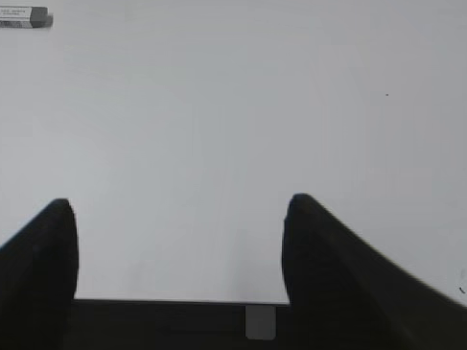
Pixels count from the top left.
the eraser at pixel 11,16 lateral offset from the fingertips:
Left 13.5cm.
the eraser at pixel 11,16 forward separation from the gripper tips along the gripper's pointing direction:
29.8cm.
